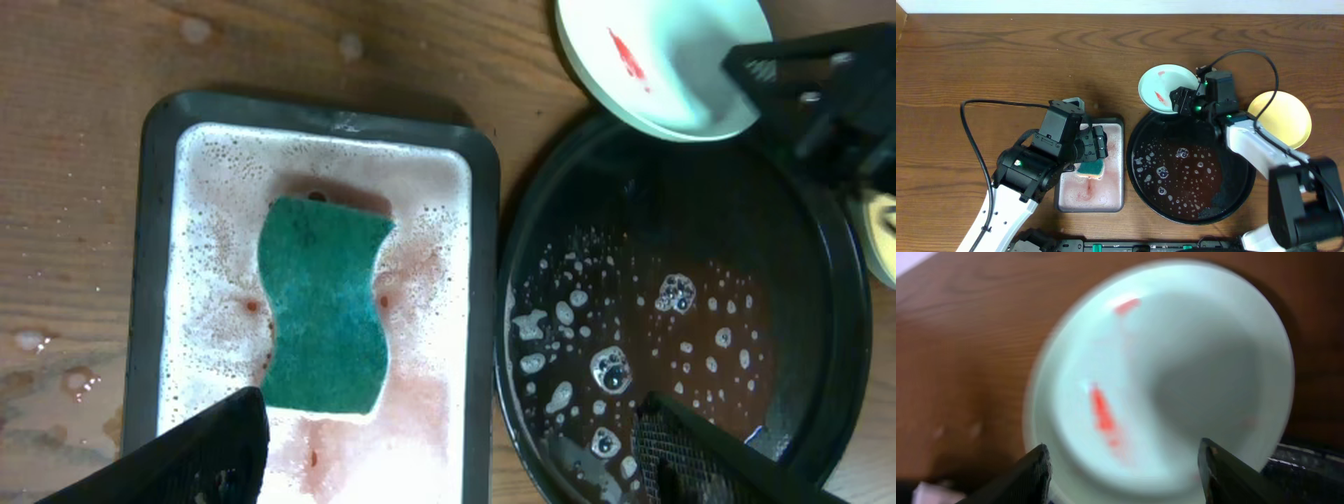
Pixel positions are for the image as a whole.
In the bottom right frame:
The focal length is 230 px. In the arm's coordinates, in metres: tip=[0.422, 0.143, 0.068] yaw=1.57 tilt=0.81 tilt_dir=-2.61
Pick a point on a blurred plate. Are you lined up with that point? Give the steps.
Blurred plate: at (1176, 372)
Going straight down, the gripper lands at: (1166, 450)
Gap right in the image ~ 0.011 m
Gap up in the image ~ 0.054 m
Image right, in the arm's axes = (cos(yaw), sin(yaw)) = (cos(1.57), sin(1.57)) = (0.001, 1.000)
Image up, in the arm's axes = (-sin(yaw), cos(yaw)) = (-1.000, 0.001)
Move = gap right * image right + gap up * image up = 0.011 * (0.001, 1.000) + 0.054 * (-1.000, 0.001) = (-0.054, 0.011) m
Target = tip + move = (0.422, 0.143) + (-0.054, 0.011) = (0.368, 0.154) m
Length of the move = sqrt((-0.054)**2 + 0.011**2) = 0.055 m
Lined up (within 0.02 m)? 0.055 >= 0.02, so no
